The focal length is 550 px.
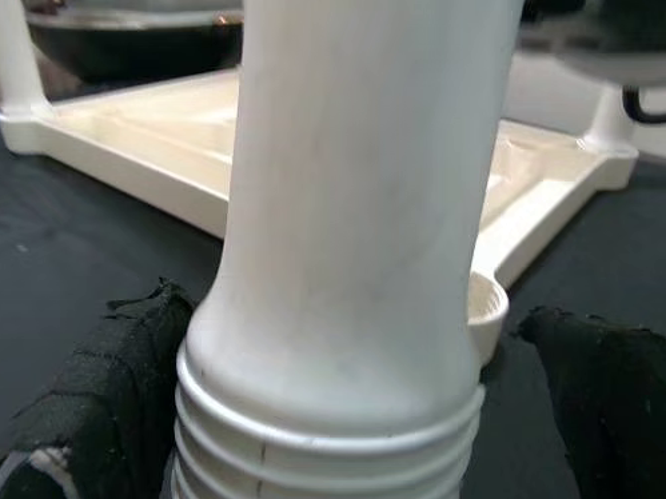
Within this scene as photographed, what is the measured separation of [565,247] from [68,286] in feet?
1.107

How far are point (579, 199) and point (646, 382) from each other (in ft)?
1.359

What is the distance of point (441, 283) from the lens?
66 millimetres

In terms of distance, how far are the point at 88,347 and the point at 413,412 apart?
45 mm

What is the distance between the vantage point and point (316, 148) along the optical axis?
0.056 m

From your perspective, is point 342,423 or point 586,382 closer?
point 342,423

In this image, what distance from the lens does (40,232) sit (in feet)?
1.302

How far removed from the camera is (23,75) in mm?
511

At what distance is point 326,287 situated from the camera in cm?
6.0

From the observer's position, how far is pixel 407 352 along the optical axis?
2.48 inches

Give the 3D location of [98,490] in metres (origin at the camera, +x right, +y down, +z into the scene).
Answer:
(-0.027, 0.028, 0.063)

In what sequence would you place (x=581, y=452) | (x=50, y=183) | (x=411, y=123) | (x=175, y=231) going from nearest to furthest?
(x=411, y=123), (x=581, y=452), (x=175, y=231), (x=50, y=183)

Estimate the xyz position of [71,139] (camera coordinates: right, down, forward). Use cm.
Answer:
(-23.7, -10.0, 48.8)

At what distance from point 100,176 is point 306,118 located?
467 mm

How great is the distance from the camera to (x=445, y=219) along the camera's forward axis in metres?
0.063

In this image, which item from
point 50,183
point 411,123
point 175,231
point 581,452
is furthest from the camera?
point 50,183

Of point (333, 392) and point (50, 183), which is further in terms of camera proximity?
point (50, 183)

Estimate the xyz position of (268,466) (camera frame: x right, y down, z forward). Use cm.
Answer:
(-0.7, 2.5, 6.2)

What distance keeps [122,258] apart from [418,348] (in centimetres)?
34.1

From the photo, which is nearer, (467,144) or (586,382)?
(467,144)

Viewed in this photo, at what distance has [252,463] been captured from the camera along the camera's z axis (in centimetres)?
6.2

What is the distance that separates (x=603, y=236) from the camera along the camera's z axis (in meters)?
0.403
